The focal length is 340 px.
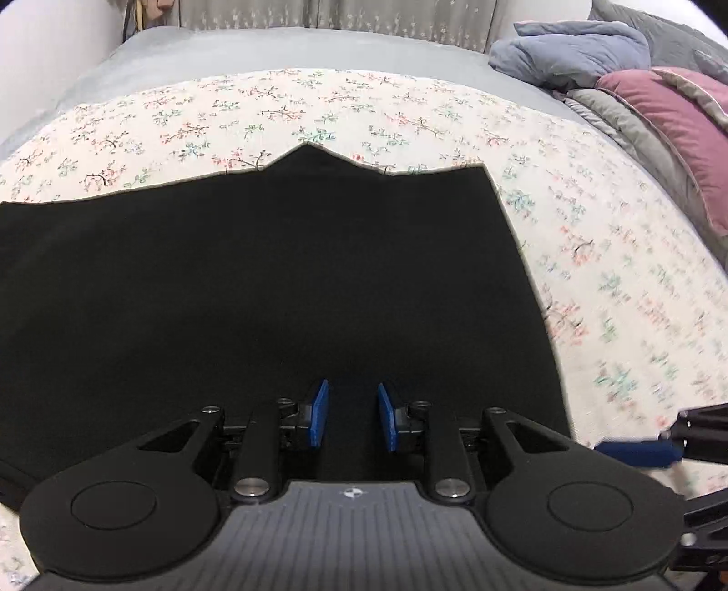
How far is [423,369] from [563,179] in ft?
1.023

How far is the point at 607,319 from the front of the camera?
20.1 centimetres

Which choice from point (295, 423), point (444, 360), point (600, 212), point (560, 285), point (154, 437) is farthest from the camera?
point (600, 212)

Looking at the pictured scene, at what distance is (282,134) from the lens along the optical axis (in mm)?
283

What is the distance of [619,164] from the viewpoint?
1.362 ft

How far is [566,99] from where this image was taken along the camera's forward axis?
25.60 inches

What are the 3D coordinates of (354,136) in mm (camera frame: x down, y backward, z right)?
(-167, -298, -2)

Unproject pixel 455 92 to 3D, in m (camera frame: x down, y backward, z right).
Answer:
(-0.324, -0.413, 0.148)

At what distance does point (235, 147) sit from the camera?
0.261 meters

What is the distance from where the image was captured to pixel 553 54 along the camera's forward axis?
60.3 centimetres

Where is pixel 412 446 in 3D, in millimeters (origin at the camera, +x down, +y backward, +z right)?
(42, -94, 17)

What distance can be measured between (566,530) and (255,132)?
1.133 ft

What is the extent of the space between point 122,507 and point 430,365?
136 millimetres

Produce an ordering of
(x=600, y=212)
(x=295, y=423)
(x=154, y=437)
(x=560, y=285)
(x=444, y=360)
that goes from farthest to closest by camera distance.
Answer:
(x=600, y=212) → (x=560, y=285) → (x=444, y=360) → (x=295, y=423) → (x=154, y=437)

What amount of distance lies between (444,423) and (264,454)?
0.156 ft

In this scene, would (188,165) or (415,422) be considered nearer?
(415,422)

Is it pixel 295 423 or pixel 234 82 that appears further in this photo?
pixel 234 82

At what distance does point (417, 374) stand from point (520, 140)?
1.180ft

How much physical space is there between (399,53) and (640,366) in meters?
0.760

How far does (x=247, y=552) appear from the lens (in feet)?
0.130

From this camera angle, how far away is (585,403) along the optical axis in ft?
0.524

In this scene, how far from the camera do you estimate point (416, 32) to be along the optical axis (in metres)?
1.411

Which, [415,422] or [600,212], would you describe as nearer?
[415,422]
